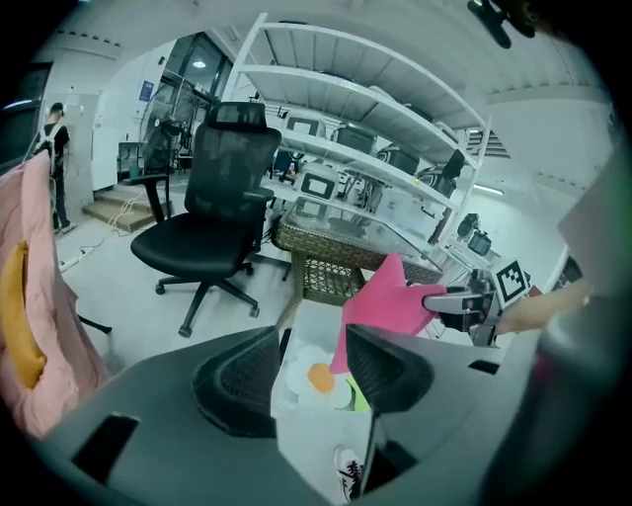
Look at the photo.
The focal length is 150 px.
Input: Find the depth of the white flower pillow at (317, 376).
Output: ~0.588 m
Input: depth of the surface at (250, 358)
Output: ~0.063 m
Input: How far does the camera sit from the surface at (299, 239)?
Output: ~0.394 m
Input: closest to cam between the surface at (264, 202) and the surface at (197, 243)?
Output: the surface at (264, 202)
Input: From the camera, how far is the surface at (326, 325)?
Output: ~0.661 m
Input: Find the distance between the surface at (217, 294) and the camera.
Output: ~0.863 m
Input: Need depth of the surface at (414, 137) from the camera.
Output: ~0.948 m
